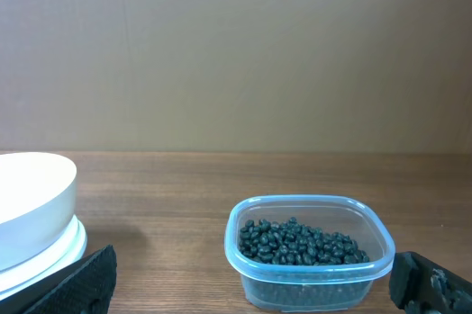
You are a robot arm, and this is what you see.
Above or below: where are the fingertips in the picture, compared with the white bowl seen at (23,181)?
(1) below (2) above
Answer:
1
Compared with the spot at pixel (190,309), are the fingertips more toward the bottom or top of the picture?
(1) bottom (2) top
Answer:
2
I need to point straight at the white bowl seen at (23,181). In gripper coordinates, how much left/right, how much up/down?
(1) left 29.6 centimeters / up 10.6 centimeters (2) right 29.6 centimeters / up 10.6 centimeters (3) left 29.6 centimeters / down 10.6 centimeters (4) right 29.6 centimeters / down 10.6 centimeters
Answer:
3
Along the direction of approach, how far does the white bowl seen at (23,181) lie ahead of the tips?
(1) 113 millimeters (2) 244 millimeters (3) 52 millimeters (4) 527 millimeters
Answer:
2
